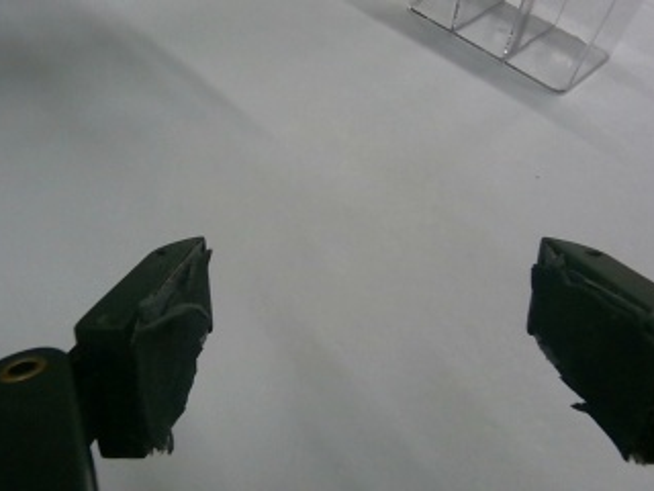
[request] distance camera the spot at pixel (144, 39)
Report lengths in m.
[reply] about 0.298m
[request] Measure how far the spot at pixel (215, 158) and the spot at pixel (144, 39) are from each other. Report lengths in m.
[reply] about 0.125m
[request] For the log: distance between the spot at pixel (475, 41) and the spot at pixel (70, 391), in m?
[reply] about 0.302m
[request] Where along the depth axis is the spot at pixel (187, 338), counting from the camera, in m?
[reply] about 0.084m
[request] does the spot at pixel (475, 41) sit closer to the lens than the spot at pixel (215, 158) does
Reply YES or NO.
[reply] NO
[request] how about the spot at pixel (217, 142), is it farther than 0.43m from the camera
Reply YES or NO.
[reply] NO
